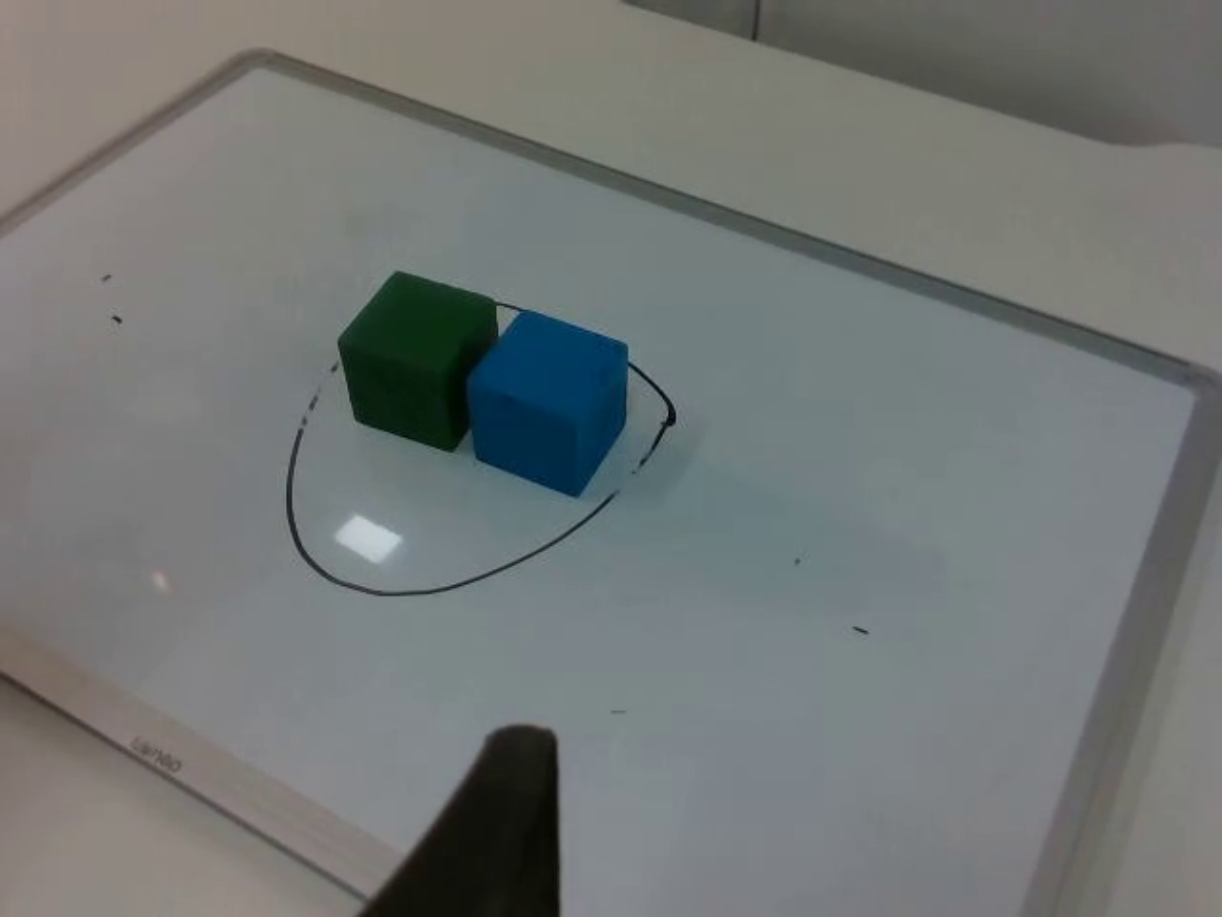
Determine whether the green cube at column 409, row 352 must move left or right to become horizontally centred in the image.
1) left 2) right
2
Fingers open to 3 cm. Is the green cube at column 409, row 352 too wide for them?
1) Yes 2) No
1
